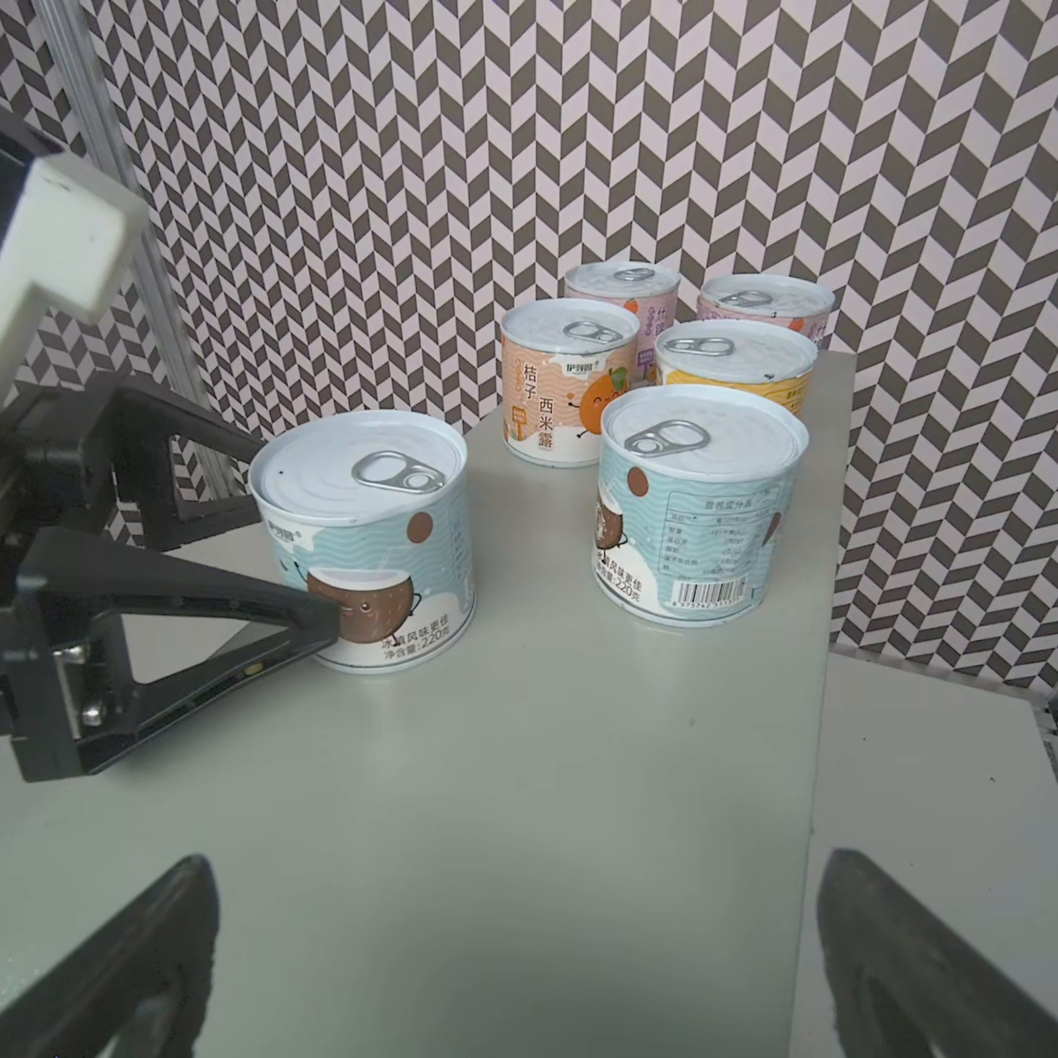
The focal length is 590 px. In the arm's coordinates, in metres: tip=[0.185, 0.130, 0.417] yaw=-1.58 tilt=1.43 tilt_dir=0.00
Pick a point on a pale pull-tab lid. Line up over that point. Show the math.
Pale pull-tab lid: pixel (388, 468)
Where the gripper would land: (520, 1054)
Offset right in the picture ~ -0.037 m
Offset up in the picture ~ 0.142 m
Picture right, in the arm's axes = (cos(yaw), sin(yaw)) = (cos(-1.58), sin(-1.58)) = (-0.009, -1.000)
Picture up, in the arm's axes = (-sin(yaw), cos(yaw)) = (1.000, -0.009)
Move = offset right * picture right + offset up * picture up = -0.037 * (-0.009, -1.000) + 0.142 * (1.000, -0.009) = (0.142, 0.036) m
Target = tip + move = (0.185, 0.130) + (0.142, 0.036) = (0.327, 0.166) m
Distance to move = sqrt(0.142**2 + 0.036**2) = 0.146 m
Already lined up (within 0.02 m)? 0.146 >= 0.02, so no
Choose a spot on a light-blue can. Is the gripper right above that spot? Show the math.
Light-blue can: pixel (700, 446)
Where the gripper would land: (520, 1054)
Offset right in the picture ~ 0.073 m
Offset up in the picture ~ 0.144 m
Picture right, in the arm's axes = (cos(yaw), sin(yaw)) = (cos(-1.58), sin(-1.58)) = (-0.009, -1.000)
Picture up, in the arm's axes = (-sin(yaw), cos(yaw)) = (1.000, -0.009)
Move = offset right * picture right + offset up * picture up = 0.073 * (-0.009, -1.000) + 0.144 * (1.000, -0.009) = (0.143, -0.074) m
Target = tip + move = (0.185, 0.130) + (0.143, -0.074) = (0.328, 0.056) m
Distance to move = sqrt(0.143**2 + (-0.074)**2) = 0.161 m
Lined up (within 0.02 m)? 0.161 >= 0.02, so no
